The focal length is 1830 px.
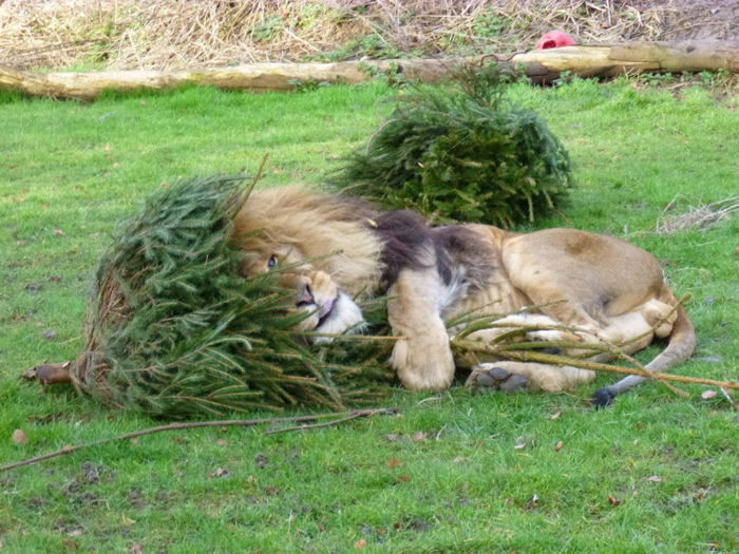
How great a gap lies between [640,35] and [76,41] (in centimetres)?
1028

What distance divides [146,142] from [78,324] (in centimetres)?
1039

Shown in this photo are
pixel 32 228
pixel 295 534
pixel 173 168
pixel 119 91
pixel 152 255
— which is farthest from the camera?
pixel 119 91

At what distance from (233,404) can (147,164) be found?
12295 mm

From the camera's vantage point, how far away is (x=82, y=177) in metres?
20.7

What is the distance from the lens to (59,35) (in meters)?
31.6

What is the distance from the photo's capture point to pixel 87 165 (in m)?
21.5

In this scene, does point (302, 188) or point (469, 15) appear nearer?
point (302, 188)

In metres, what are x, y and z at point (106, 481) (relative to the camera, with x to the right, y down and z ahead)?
(-1.16, 0.90, 8.07)

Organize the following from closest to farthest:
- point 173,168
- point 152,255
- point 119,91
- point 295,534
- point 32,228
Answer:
point 295,534
point 152,255
point 32,228
point 173,168
point 119,91

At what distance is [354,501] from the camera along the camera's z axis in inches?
301

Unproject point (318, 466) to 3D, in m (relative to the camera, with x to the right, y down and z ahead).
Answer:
(-0.23, 0.85, 8.13)

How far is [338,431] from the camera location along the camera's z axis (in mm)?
8836

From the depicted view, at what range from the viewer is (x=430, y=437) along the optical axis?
8797mm

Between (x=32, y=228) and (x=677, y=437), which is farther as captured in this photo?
(x=32, y=228)

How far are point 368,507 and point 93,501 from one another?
1202 millimetres

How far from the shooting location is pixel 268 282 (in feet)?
29.5

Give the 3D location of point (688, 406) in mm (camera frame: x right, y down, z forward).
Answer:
(1558, 633, 8914)

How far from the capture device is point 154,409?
900 cm

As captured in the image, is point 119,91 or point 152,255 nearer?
point 152,255

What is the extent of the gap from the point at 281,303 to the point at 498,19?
62.8 ft

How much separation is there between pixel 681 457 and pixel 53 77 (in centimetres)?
1893

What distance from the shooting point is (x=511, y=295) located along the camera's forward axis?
36.3 ft
